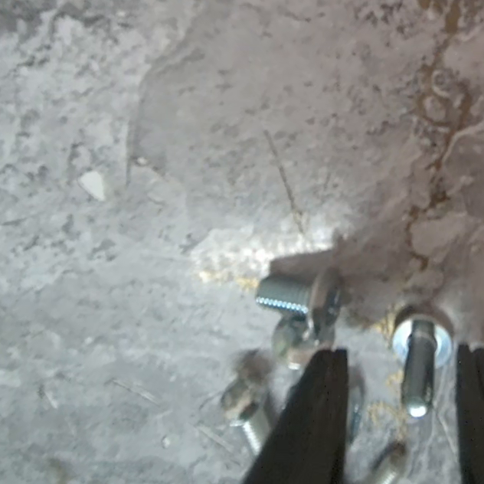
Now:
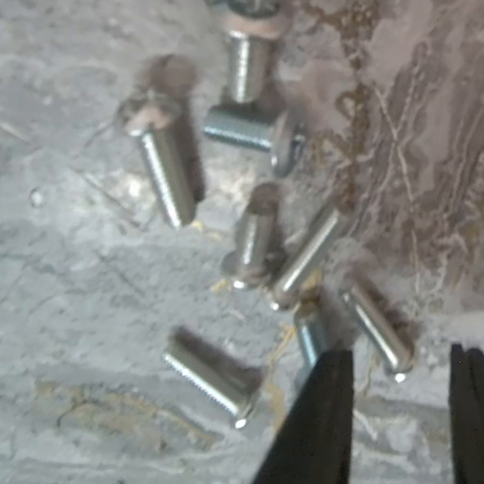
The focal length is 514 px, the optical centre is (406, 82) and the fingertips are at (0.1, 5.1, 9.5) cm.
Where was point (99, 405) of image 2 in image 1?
out of view
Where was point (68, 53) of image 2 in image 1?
[186, 348]
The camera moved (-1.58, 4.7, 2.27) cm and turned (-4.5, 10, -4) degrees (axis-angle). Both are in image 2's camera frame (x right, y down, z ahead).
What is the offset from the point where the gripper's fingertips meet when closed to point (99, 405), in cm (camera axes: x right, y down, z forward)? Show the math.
Match in image 1: out of view, so can't triangulate
Estimated depth ≈ 11.5 cm
Right of the camera ≈ -6.9 cm
Down from the camera ≈ 6.8 cm
From the fingertips = (right, down, depth) - fingertips = (-6.9, 6.8, 11.5) - (0.1, 5.1, 9.5) = (-7.0, 1.7, 2.0) cm
Between the fingers? no
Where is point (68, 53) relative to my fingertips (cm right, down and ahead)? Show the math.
Match in image 1: (186, 348)
Lens distortion: small, but non-square pixels can throw off triangulation
Estimated depth ≈ 8.5 cm
Right of the camera = (x - centre x) × depth / focal length = (68 - 406) × 8.5 / 514 = -5.6 cm
Down from the camera = (y - centre y) × depth / focal length = (53 - 82) × 8.5 / 514 = -0.5 cm
From the fingertips = (right, down, depth) - fingertips = (-5.6, -0.5, 8.5) - (0.1, 5.1, 9.5) = (-5.7, -5.6, -1.0) cm
Between the fingers? no
